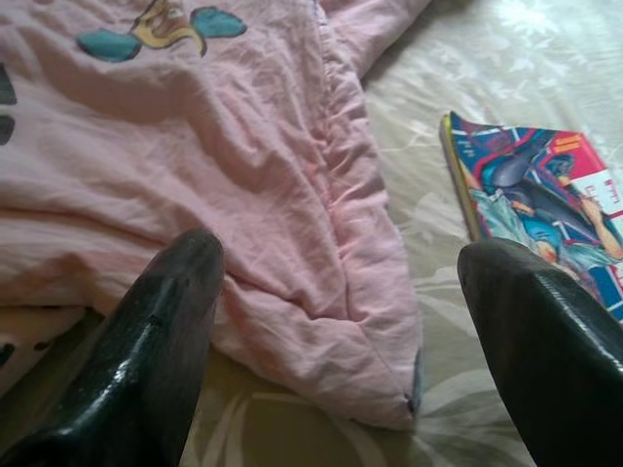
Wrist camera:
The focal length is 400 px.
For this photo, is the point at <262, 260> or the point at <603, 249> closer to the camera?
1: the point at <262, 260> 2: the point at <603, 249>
1
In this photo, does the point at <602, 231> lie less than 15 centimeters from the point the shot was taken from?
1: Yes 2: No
2
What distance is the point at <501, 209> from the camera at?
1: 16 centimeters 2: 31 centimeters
2
